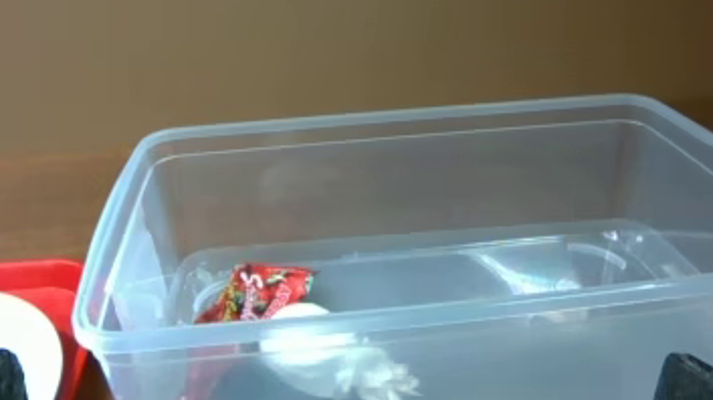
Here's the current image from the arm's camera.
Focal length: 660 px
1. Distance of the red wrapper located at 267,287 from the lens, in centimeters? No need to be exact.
~39 centimetres
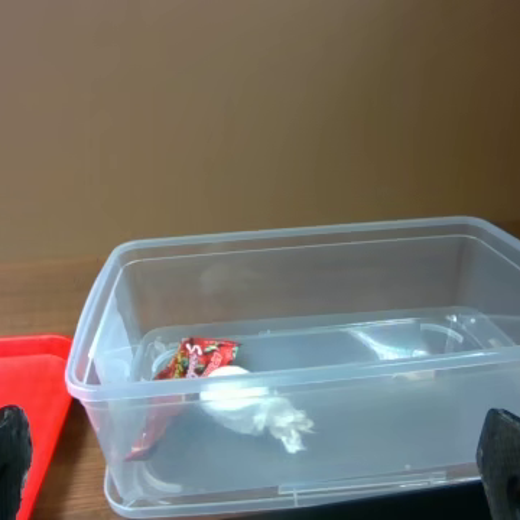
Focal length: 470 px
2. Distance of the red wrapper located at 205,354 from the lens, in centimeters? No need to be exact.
~39 centimetres
